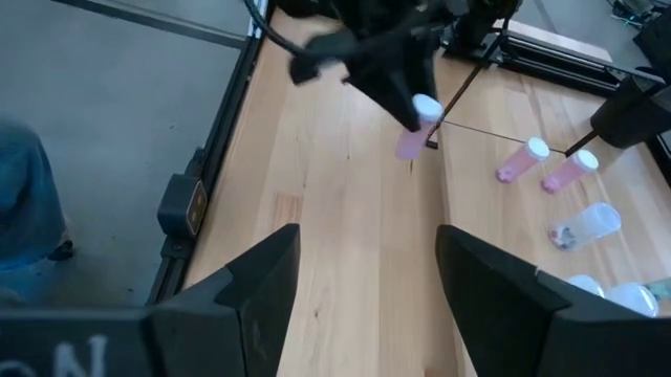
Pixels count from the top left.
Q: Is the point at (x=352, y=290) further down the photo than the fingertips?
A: yes
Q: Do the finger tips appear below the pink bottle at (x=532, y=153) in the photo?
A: yes
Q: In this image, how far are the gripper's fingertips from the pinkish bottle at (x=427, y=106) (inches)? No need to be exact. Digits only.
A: 9
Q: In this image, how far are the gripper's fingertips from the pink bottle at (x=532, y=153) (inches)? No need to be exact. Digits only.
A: 14
